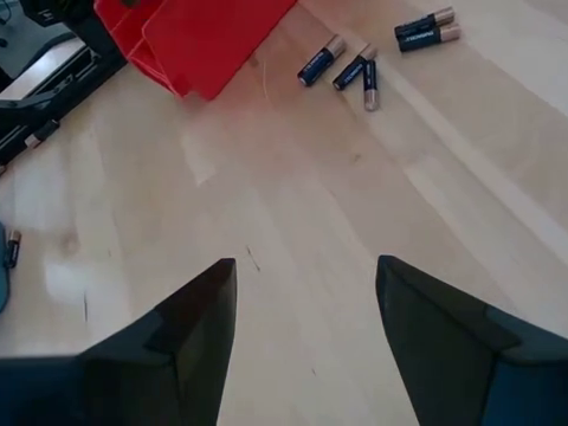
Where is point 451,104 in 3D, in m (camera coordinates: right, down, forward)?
(0.115, -0.074, 0.267)

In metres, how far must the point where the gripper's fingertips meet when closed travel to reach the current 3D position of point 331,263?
0.151

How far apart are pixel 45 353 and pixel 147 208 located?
0.521 feet

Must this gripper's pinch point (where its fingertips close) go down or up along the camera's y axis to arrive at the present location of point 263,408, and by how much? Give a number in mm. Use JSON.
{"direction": "down", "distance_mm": 103}

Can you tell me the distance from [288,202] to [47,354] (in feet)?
0.875

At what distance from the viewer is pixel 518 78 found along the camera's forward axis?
254mm

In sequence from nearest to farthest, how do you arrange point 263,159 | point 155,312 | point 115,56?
point 155,312 < point 263,159 < point 115,56

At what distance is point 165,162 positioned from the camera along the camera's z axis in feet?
1.224

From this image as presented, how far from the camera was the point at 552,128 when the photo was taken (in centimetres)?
23.3

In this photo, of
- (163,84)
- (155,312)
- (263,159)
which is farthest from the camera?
(163,84)

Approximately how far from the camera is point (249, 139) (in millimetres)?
337

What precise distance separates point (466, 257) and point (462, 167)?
0.059 metres

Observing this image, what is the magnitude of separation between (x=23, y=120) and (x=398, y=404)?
531 millimetres

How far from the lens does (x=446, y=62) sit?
11.14 inches

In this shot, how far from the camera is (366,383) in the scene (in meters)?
0.219

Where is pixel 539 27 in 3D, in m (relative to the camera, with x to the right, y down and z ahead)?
(0.171, -0.124, 0.262)

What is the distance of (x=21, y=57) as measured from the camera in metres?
2.561

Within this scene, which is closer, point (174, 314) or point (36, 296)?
point (174, 314)

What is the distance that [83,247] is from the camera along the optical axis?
37.4cm

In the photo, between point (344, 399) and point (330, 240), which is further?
point (330, 240)

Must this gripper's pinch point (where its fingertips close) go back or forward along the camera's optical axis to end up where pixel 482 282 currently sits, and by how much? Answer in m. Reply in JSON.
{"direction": "forward", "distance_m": 0.106}

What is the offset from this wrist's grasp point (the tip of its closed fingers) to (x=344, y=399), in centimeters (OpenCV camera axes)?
(2.7, 8.8, 11.1)

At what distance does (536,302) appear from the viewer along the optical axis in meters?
0.201

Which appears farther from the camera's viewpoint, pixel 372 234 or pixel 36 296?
pixel 36 296

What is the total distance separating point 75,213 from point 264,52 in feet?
0.849

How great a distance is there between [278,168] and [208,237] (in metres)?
0.079

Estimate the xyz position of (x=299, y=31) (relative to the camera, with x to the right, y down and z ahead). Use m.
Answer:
(0.015, -0.173, 0.367)
